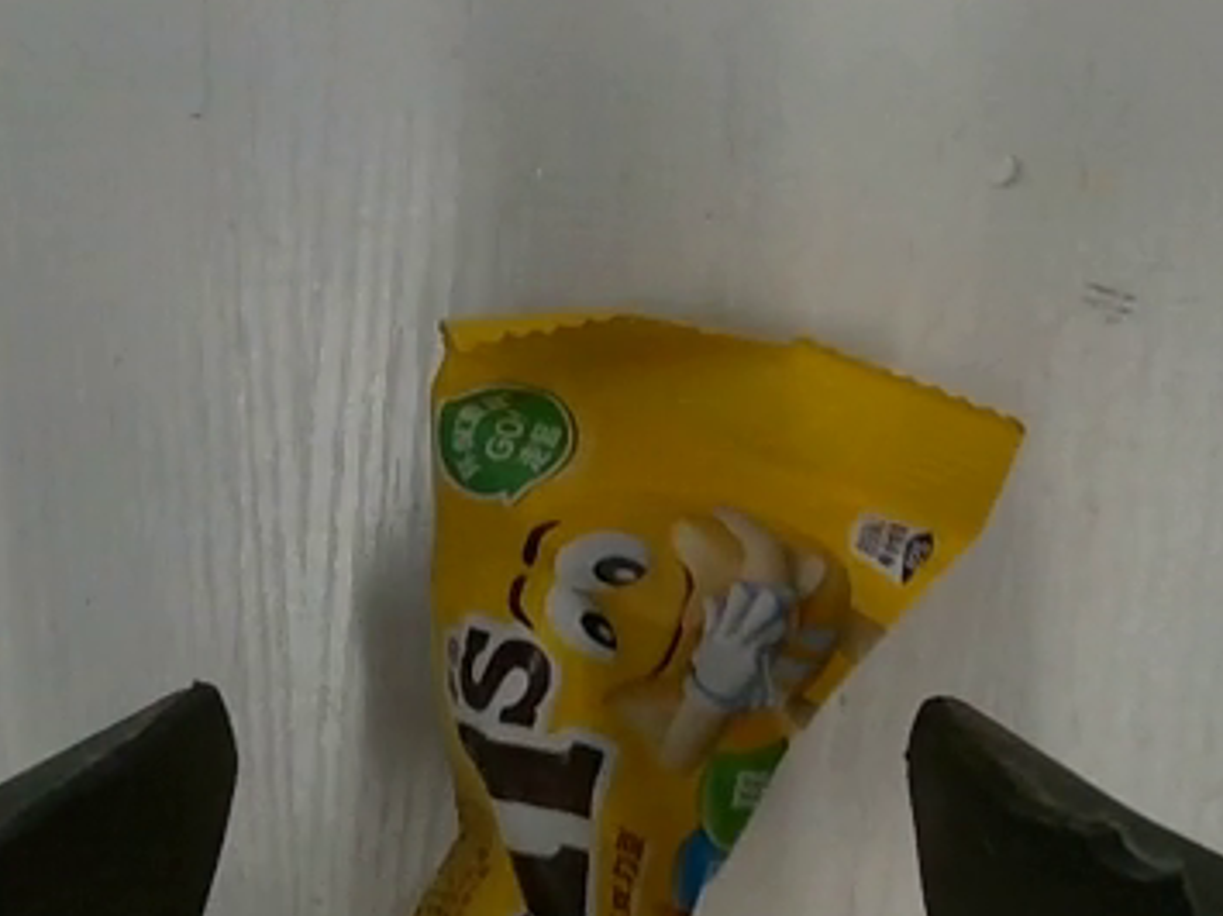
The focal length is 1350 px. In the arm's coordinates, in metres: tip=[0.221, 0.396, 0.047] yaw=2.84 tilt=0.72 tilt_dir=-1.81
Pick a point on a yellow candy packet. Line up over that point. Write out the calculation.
Yellow candy packet: at (621, 883)
Going straight down, the gripper lands at: (567, 724)
Gap right in the image ~ 0.006 m
Gap up in the image ~ -0.015 m
Image right, in the arm's axes = (cos(yaw), sin(yaw)) = (cos(2.84), sin(2.84)) = (-0.955, 0.297)
Image up, in the arm's axes = (-sin(yaw), cos(yaw)) = (-0.297, -0.955)
Move = gap right * image right + gap up * image up = 0.006 * (-0.955, 0.297) + (-0.015) * (-0.297, -0.955) = (-0.001, 0.016) m
Target = tip + move = (0.221, 0.396) + (-0.001, 0.016) = (0.220, 0.412) m
Distance to move = sqrt((-0.001)**2 + 0.016**2) = 0.016 m
Lined up before moving (within 0.02 m)? 0.016 < 0.02, so yes
